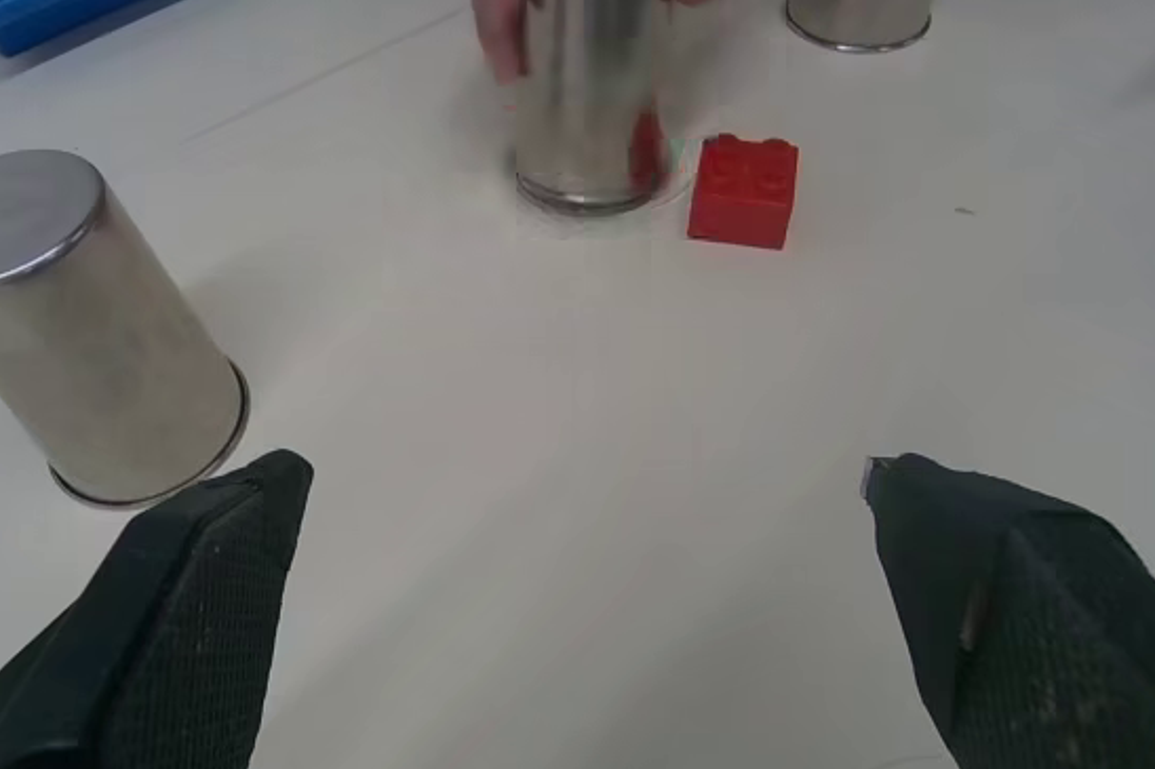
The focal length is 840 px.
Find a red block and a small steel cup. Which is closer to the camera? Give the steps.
Red block: at (749, 178), depth ~ 26.7 cm
Small steel cup: at (22, 249), depth ~ 18.8 cm
Comparison: 18.8 < 26.7
Closer: small steel cup
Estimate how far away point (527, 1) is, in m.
0.253
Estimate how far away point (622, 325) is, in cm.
25.6
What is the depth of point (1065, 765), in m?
0.066
